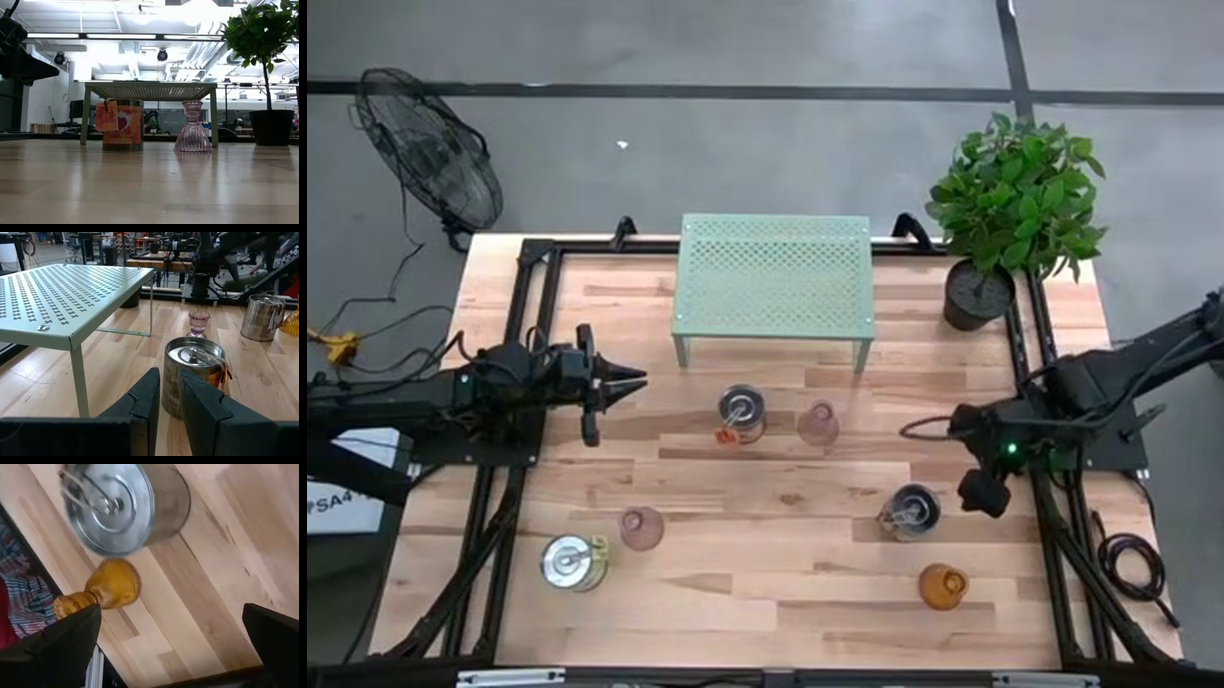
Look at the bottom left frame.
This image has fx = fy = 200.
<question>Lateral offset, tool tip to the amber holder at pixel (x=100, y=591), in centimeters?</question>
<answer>7.5 centimeters left</answer>
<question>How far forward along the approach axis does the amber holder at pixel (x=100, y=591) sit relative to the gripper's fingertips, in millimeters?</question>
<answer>111 millimeters</answer>
